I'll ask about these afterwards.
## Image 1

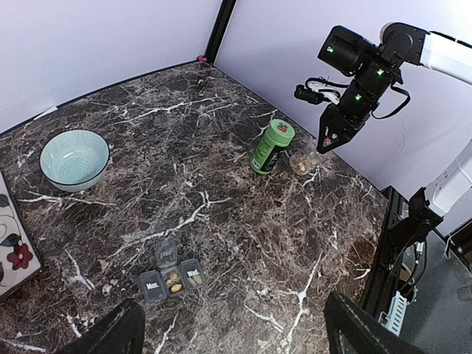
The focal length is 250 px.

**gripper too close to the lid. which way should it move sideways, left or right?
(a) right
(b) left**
a

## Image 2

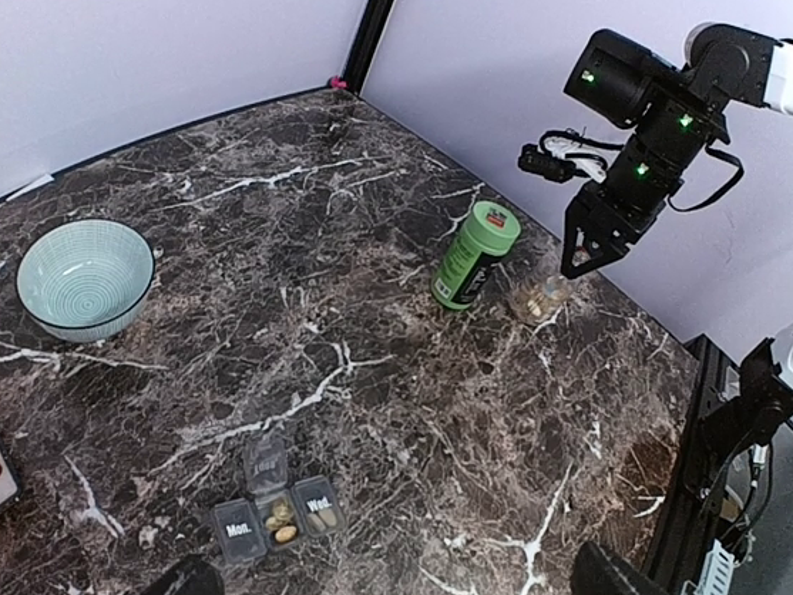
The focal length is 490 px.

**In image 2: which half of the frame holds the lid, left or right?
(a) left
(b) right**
a

